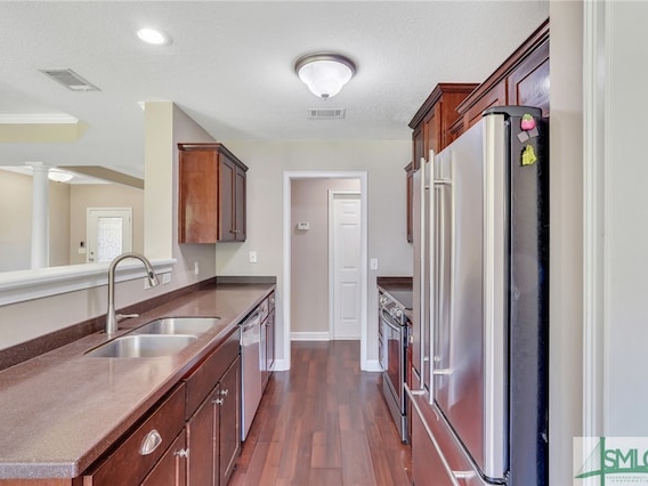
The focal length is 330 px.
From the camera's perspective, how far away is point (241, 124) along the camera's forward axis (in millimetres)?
3120

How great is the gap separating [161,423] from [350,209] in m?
3.95

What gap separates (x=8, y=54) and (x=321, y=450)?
306cm

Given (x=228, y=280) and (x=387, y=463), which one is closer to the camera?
(x=387, y=463)

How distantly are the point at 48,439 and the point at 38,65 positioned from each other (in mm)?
2288

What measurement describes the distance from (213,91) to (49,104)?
4.70 ft

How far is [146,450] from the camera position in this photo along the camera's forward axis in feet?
3.20

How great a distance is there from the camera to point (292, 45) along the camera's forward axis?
1.83 meters

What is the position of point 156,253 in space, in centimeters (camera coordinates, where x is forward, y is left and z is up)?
(266, 134, -9)

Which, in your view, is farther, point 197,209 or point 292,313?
point 292,313

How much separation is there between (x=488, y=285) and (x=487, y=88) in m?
1.12

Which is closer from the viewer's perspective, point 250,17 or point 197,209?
point 250,17

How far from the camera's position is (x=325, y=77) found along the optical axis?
1.99 meters

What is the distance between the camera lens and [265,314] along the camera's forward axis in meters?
2.93

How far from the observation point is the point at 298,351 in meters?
4.23

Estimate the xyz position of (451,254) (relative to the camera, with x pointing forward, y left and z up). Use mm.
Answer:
(1192, -458, -43)

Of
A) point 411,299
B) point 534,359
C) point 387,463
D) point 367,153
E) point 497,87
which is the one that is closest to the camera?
point 534,359

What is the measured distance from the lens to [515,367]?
0.95 metres

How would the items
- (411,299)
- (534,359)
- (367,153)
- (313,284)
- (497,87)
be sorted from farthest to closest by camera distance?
(313,284)
(367,153)
(411,299)
(497,87)
(534,359)

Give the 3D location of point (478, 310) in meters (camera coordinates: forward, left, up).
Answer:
(1.01, -0.47, -0.21)

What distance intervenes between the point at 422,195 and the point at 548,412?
0.89 metres

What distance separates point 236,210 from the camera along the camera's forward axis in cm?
328

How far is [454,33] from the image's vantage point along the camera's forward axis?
1.74 metres
